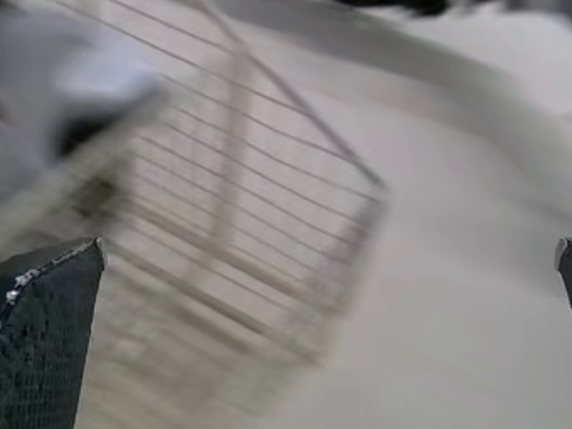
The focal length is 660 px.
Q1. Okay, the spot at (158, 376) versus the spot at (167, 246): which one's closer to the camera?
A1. the spot at (158, 376)

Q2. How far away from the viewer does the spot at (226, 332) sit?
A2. roughly 32.4 cm

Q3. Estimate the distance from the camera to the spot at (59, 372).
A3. roughly 8.1 cm

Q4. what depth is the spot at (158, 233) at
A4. roughly 36.3 cm

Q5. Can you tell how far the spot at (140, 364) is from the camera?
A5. roughly 30.6 cm

